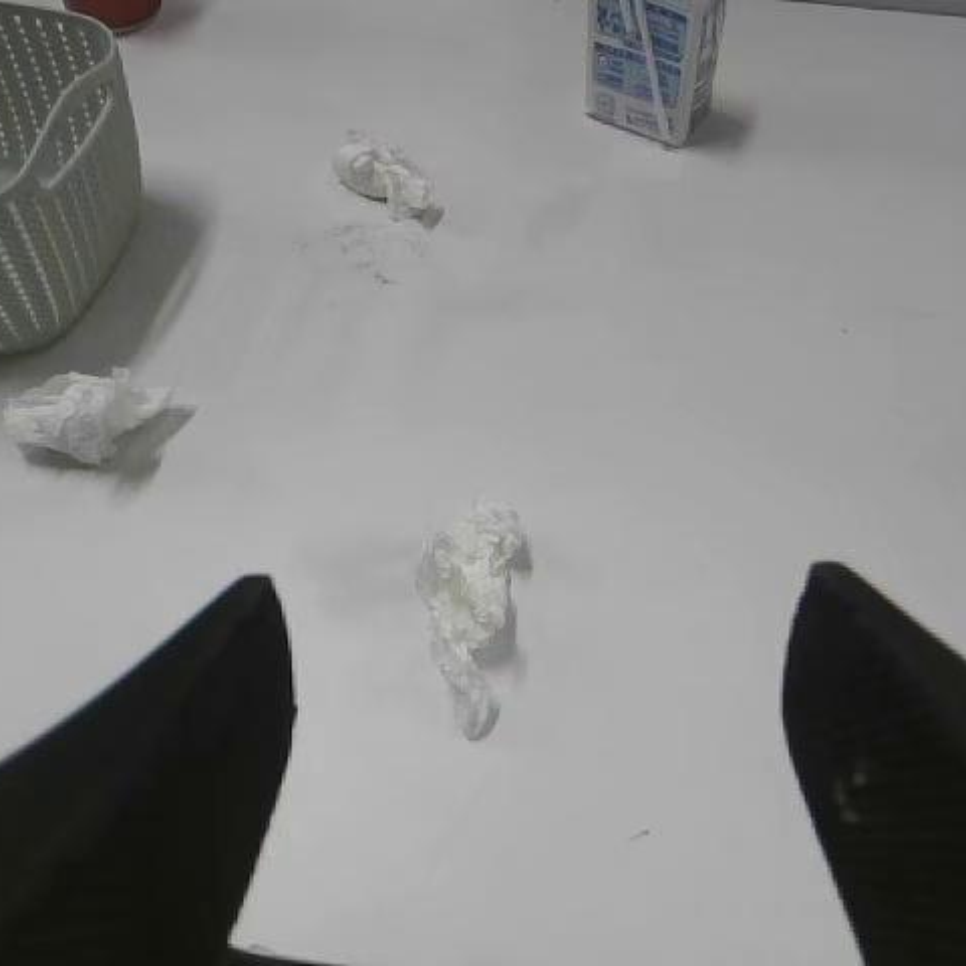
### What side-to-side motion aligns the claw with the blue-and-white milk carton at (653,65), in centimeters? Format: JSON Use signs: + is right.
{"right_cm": 6.4}

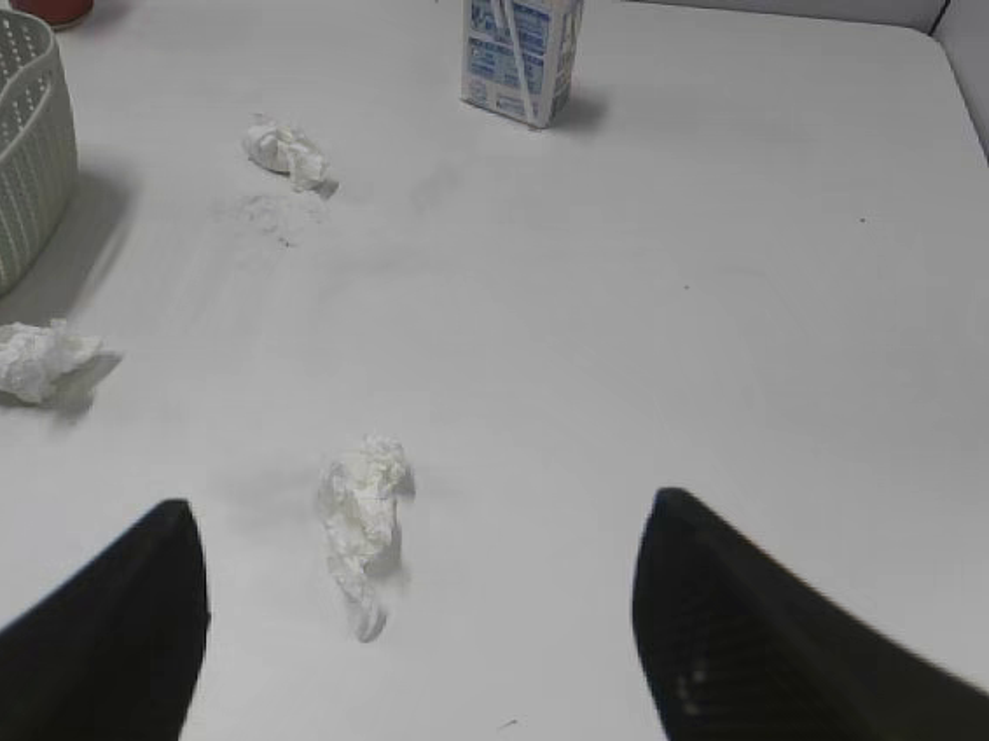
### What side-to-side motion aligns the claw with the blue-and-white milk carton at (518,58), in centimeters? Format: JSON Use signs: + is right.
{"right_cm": 6.3}

